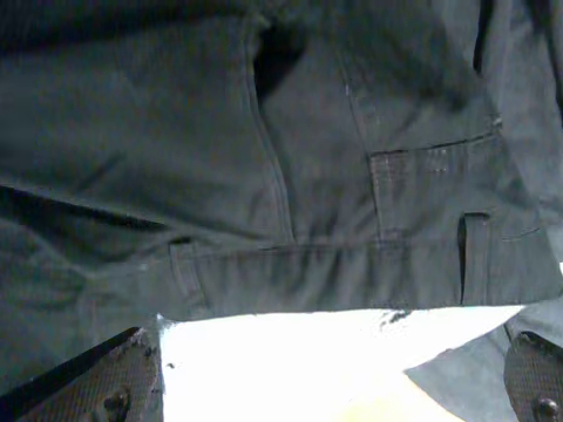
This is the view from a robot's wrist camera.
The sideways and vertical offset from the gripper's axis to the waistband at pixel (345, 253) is 0.9 centimeters to the right and 5.0 centimeters down.
